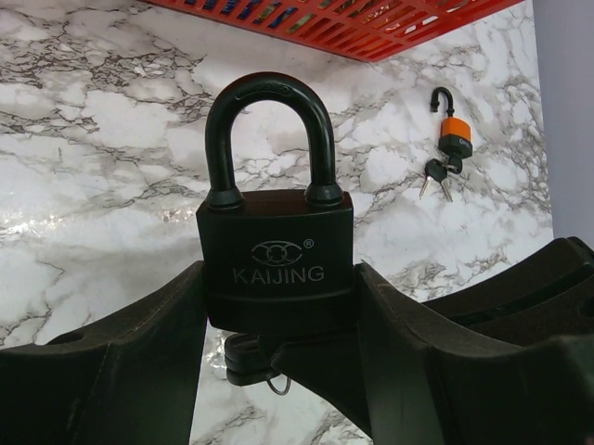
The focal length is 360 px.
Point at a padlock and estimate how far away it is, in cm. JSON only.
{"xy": [277, 246], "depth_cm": 12.0}
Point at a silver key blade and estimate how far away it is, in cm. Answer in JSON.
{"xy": [428, 180], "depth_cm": 44.7}
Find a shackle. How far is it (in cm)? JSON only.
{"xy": [256, 87], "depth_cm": 11.2}
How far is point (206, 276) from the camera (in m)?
0.136
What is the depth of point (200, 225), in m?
0.124
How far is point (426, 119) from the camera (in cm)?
45.4
